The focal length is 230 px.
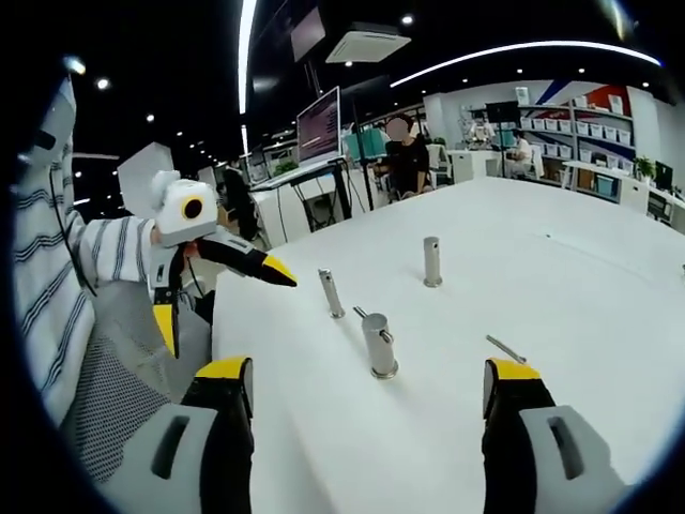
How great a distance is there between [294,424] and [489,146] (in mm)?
4680

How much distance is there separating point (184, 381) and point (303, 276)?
0.863ft

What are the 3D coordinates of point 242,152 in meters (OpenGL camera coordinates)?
(-2.676, 2.550, -4.374)

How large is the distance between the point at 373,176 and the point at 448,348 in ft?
7.168

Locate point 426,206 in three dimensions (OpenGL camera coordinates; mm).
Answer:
(199, 161, -621)

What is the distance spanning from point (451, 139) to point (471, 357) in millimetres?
5923

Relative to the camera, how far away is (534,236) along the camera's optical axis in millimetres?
345

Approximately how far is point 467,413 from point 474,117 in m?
5.984

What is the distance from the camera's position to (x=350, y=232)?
542 mm

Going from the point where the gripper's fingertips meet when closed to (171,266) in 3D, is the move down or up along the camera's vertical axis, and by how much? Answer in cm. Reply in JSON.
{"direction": "up", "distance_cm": 5.8}

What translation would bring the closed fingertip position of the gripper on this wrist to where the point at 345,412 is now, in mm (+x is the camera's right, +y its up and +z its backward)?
(-14, -64, -34)

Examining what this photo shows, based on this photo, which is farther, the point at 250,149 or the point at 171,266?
the point at 250,149

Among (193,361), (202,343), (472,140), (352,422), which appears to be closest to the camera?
(352,422)

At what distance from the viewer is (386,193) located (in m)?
2.348

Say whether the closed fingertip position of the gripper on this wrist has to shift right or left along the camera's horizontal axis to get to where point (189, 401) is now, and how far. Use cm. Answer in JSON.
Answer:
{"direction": "left", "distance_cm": 9.1}

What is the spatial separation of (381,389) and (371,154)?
6.078ft

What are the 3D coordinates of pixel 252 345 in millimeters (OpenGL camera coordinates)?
(-133, -106, -253)

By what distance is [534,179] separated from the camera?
3.077 meters

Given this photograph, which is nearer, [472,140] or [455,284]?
[455,284]

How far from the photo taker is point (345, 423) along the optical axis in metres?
0.150

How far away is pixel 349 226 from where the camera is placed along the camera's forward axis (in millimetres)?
583

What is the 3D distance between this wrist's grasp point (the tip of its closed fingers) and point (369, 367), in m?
0.083

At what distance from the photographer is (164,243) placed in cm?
17.7

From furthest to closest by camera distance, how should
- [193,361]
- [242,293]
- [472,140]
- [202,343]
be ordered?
[472,140]
[242,293]
[202,343]
[193,361]

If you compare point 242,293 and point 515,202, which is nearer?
point 242,293

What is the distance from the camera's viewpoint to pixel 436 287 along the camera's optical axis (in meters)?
0.288

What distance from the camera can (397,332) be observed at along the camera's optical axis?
0.233 meters
